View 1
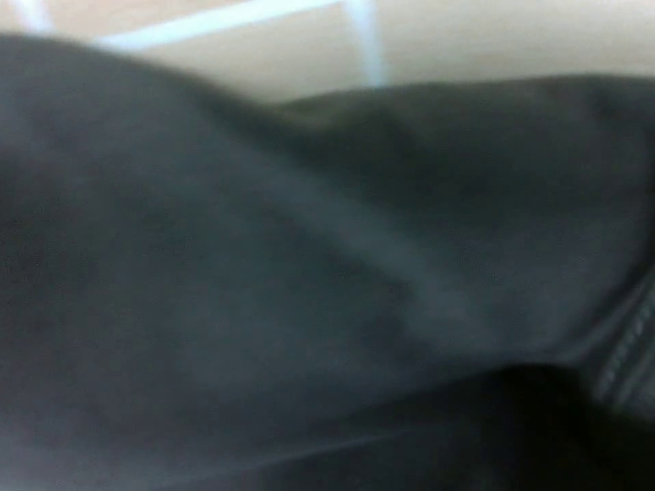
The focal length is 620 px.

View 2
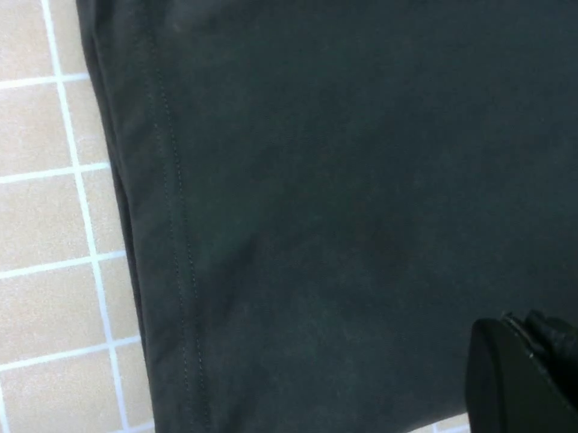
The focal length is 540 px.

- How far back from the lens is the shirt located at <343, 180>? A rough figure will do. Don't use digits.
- Ten inches
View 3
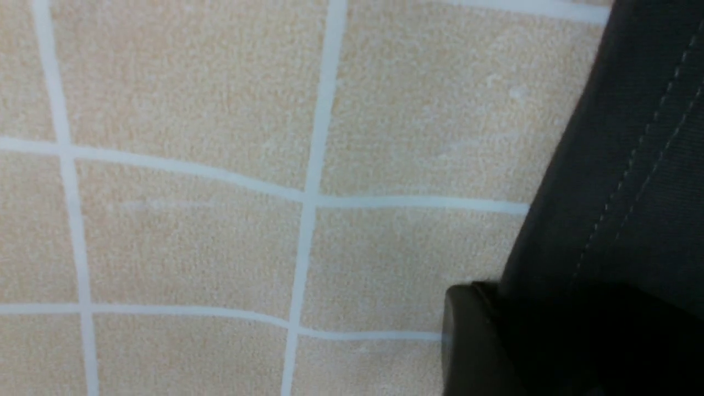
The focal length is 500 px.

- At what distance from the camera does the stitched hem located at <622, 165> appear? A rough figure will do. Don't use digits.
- Three inches
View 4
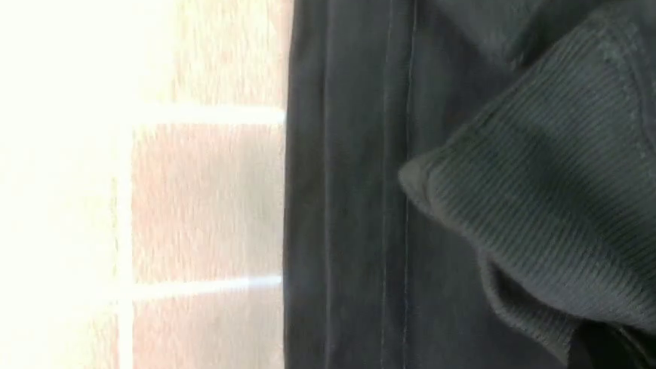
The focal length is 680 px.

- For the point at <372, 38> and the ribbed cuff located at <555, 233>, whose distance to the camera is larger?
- The point at <372, 38>
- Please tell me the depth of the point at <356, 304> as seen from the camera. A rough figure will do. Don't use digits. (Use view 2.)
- Ten inches
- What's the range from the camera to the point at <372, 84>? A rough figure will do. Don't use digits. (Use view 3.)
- Three inches
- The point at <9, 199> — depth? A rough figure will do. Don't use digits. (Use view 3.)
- Three inches
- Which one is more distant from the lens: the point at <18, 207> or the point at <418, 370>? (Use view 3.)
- The point at <418, 370>
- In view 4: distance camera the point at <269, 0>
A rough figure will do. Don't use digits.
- Six inches
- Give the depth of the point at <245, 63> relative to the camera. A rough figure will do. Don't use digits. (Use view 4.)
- Six inches
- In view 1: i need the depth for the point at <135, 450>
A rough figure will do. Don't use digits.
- Five inches
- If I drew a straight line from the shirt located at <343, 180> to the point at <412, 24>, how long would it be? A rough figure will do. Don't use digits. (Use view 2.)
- Three inches
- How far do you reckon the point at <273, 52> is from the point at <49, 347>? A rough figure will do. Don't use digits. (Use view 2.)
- Seven inches
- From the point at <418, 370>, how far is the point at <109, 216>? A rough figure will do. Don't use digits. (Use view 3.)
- Three inches
